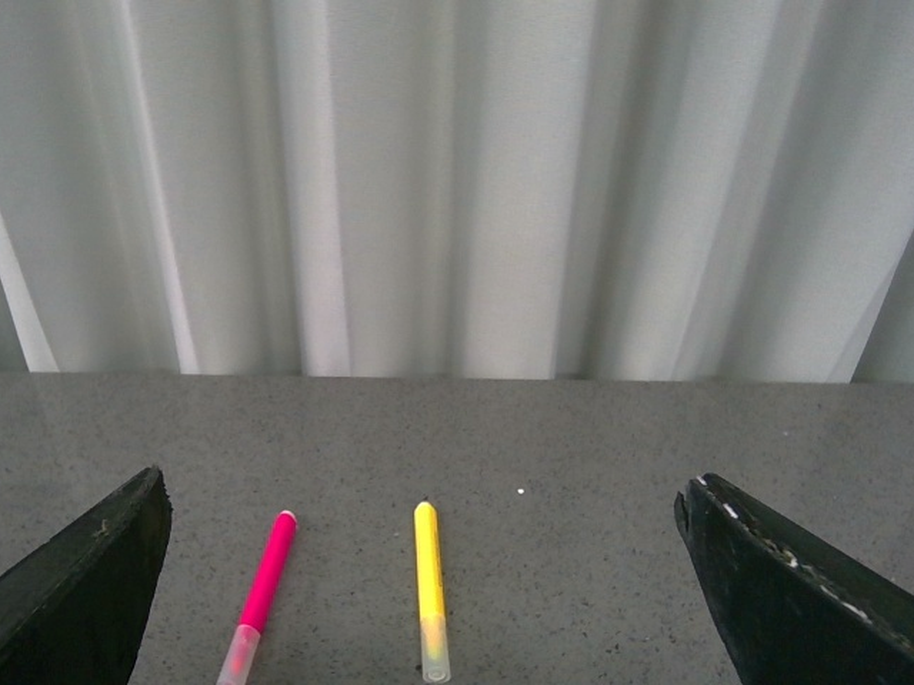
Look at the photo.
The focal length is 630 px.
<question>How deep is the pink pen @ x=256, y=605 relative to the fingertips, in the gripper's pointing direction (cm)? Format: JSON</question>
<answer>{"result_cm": 17.5}</answer>
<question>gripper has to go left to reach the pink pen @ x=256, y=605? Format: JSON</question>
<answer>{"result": true}</answer>
